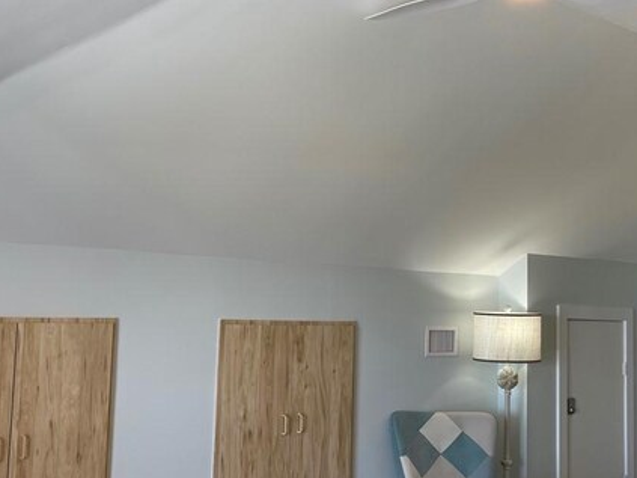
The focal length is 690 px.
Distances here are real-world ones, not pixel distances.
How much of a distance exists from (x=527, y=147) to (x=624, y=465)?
3.02m

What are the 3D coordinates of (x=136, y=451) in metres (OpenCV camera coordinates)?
(-0.88, 1.03, 3.27)

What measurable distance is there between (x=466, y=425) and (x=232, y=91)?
8.87 ft

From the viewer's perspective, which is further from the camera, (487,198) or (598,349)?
(598,349)

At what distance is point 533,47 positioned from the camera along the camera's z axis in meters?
2.89

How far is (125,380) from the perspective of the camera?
325 cm

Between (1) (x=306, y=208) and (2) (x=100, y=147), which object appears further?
(1) (x=306, y=208)

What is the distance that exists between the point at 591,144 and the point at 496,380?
6.03ft

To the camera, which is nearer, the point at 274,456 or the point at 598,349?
the point at 274,456

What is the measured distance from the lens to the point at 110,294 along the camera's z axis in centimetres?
323

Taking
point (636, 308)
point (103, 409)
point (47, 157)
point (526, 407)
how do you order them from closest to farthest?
point (47, 157) < point (103, 409) < point (526, 407) < point (636, 308)

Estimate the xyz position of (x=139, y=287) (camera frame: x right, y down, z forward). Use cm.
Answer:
(-88, 24, 333)

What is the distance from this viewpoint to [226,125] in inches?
109

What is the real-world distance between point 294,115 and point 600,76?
1445mm

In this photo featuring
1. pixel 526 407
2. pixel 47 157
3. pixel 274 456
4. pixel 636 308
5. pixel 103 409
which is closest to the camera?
pixel 47 157

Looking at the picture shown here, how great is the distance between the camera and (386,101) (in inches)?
115

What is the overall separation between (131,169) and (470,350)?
110 inches

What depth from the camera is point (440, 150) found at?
3.35 meters

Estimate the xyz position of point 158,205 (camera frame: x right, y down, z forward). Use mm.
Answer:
(-726, -150, 3090)

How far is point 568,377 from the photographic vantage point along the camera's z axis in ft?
16.3

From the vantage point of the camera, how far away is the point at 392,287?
434 centimetres

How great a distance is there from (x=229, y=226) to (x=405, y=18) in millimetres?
1374

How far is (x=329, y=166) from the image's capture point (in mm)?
3207
